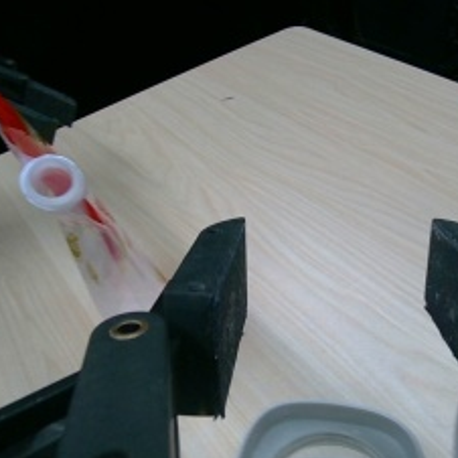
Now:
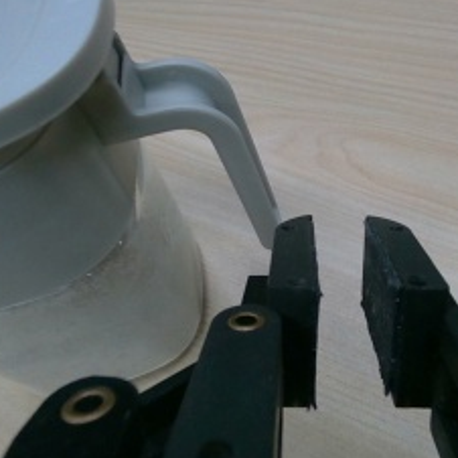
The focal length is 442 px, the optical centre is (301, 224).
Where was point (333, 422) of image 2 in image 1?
out of view
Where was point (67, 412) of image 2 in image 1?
on the gripper
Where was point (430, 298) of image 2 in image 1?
on the gripper
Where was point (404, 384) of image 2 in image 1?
on the gripper
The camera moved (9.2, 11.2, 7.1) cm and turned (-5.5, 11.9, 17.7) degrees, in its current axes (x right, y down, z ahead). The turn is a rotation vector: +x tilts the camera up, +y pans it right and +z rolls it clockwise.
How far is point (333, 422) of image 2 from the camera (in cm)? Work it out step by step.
Match in image 1: out of view, so can't triangulate
Estimated depth ≈ 14.5 cm
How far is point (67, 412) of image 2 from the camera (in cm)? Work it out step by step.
Match in image 1: it moves with the camera, so can't triangulate
Estimated depth ≈ 5.6 cm
